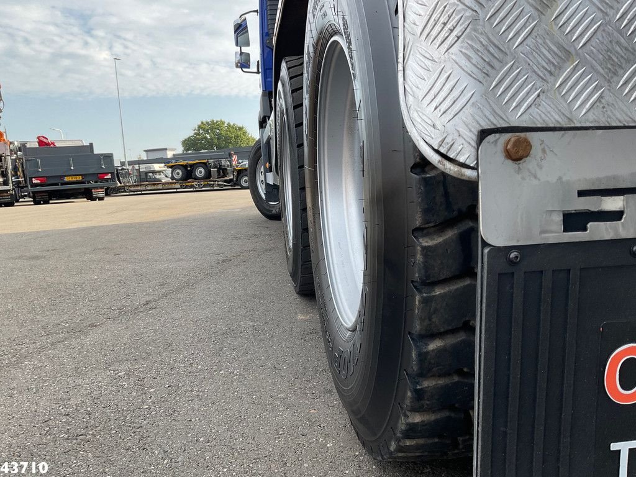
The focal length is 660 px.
Looking through the camera, the point at [571, 63] is about 2.37 m away.
In this image, the depth of the truck wheel at [293, 175] is roughly 2.82 m.
The distance from the camera to the point at [328, 122] is 2.63 m.
From the viewpoint of this photo, the point at [612, 272] is 2.37 m away.
The camera depth at the point at [325, 233] is 2.68 m.
